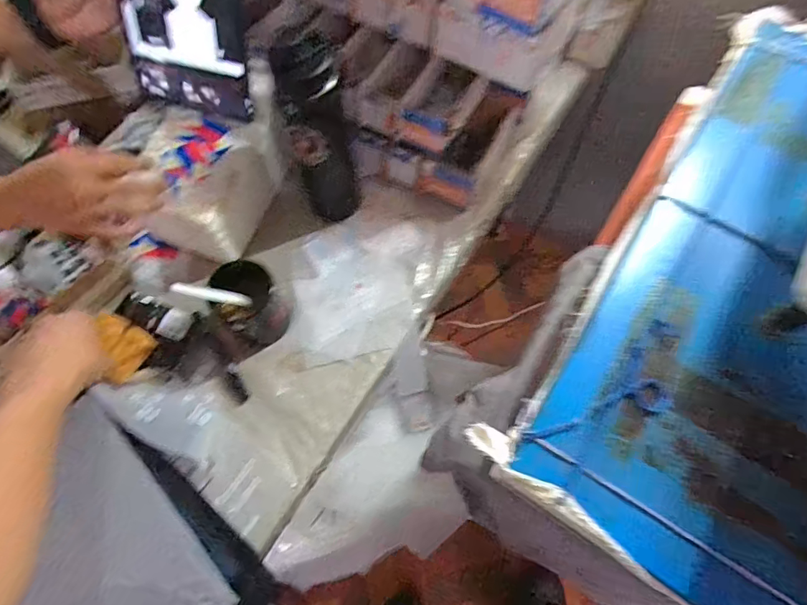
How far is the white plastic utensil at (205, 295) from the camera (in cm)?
56.8
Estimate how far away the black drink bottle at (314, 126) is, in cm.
60.2
